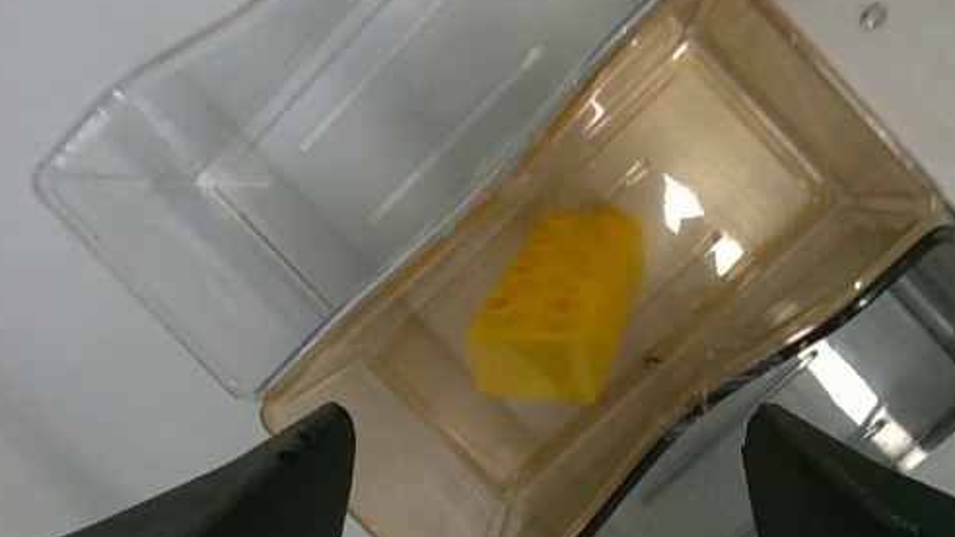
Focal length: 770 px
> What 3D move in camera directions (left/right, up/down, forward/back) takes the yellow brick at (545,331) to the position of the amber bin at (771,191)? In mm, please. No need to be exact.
69 millimetres right / 41 millimetres up / 57 millimetres forward
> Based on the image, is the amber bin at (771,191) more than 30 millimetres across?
yes
